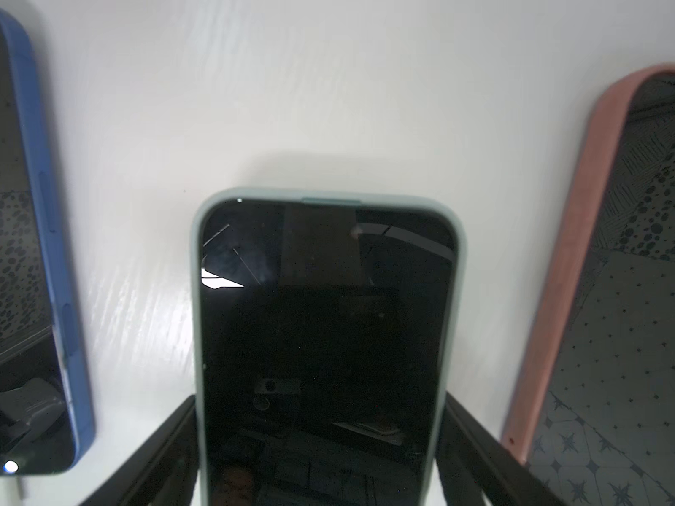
Please report the distance between the lens and the blue-cased phone at (45, 262). (in inches) Roughly is fine. Answer in JSON.
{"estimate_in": 3}
Please report the distance between the lens and the pink-cased phone at (571, 285). (in inches) Roughly is fine. Answer in JSON.
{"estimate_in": 4}
Please report the distance between the lens and the tabletop at (309, 110). (in inches) Roughly is fine. Answer in JSON.
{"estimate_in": 4}
Please report the distance between the lens and the mint-cased phone at (326, 342). (in inches) Roughly is fine. Answer in JSON.
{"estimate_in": 3}
Please report the distance between the lens and point (622, 200). (in inches) Roughly is fine. Answer in JSON.
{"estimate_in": 4}
Please report the distance between the lens and point (340, 84). (in inches) Roughly is fine. Answer in JSON.
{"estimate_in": 4}
Tell me how far into the scene point (105, 314) sits, measured from the camera. (in inches) Roughly is fine. Answer in JSON.
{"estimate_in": 4}
